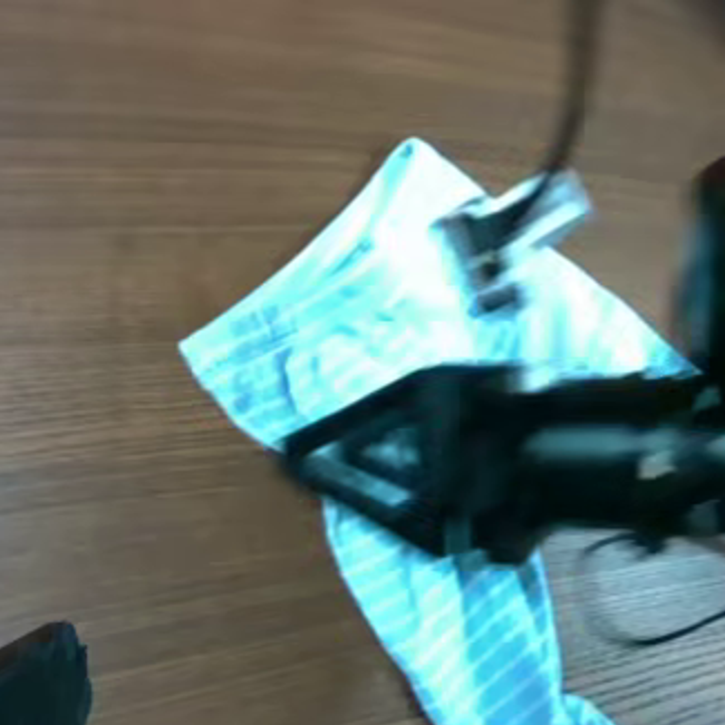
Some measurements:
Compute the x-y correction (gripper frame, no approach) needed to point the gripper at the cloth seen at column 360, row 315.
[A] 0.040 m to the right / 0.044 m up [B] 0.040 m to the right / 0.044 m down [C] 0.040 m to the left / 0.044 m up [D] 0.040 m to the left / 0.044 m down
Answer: [D] 0.040 m to the left / 0.044 m down
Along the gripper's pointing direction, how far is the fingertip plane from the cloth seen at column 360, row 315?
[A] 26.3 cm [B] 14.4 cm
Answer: [A] 26.3 cm
